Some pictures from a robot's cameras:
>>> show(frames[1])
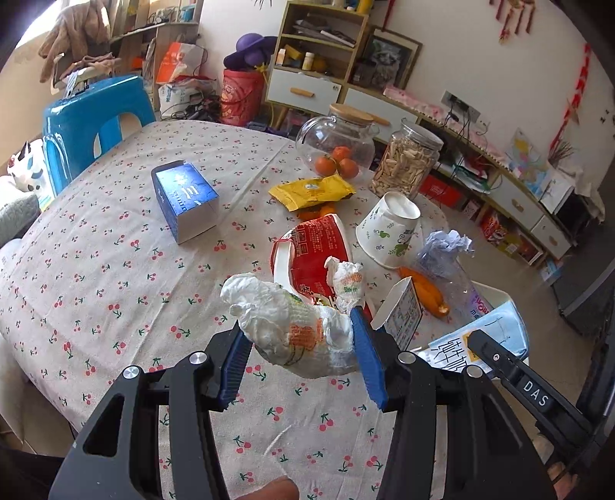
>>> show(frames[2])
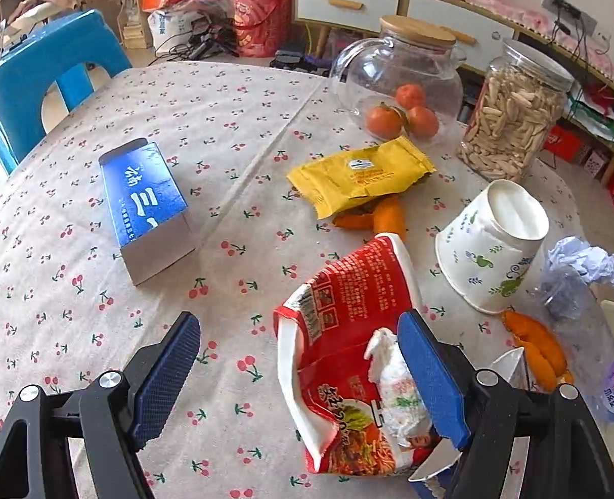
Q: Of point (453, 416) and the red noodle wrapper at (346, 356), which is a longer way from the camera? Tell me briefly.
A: The red noodle wrapper at (346, 356), it's more distant.
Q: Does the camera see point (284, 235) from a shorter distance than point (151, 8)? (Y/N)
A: Y
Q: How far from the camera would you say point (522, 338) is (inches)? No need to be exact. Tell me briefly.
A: The depth is 8 in.
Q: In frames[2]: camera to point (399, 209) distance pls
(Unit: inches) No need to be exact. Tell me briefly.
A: 10 in.
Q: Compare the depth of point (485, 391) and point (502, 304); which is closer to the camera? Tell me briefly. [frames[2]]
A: Point (485, 391) is closest.
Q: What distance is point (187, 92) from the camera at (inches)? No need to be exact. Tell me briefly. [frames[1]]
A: Its depth is about 46 in.
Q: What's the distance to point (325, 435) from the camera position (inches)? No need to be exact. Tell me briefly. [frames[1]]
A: Point (325, 435) sits about 6 in away.
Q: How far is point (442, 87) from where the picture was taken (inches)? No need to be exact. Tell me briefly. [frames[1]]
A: Roughly 36 in.
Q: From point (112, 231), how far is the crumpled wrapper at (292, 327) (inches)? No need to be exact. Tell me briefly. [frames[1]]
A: Roughly 11 in.
